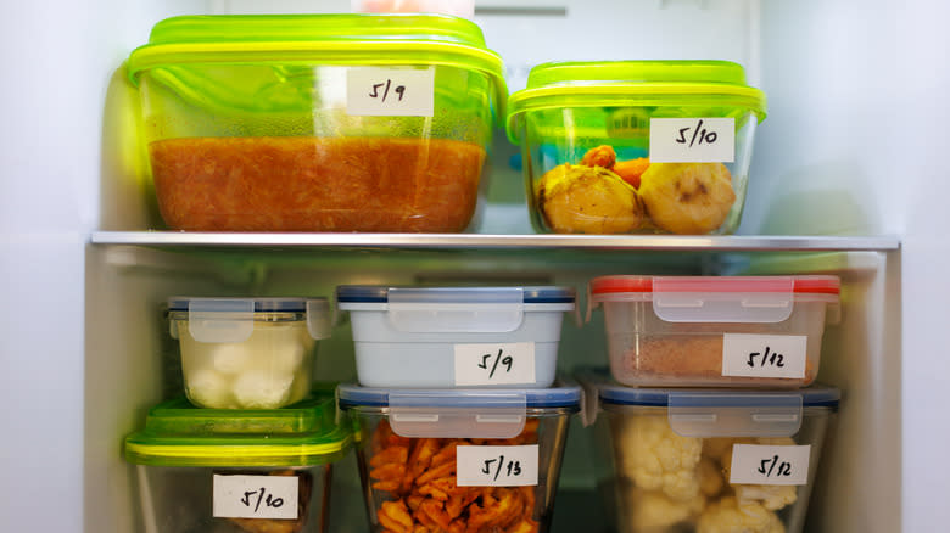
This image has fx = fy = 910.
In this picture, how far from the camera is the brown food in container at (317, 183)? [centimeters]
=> Maybe 56.4 cm.
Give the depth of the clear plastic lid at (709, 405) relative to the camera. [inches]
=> It's about 22.3 in away.
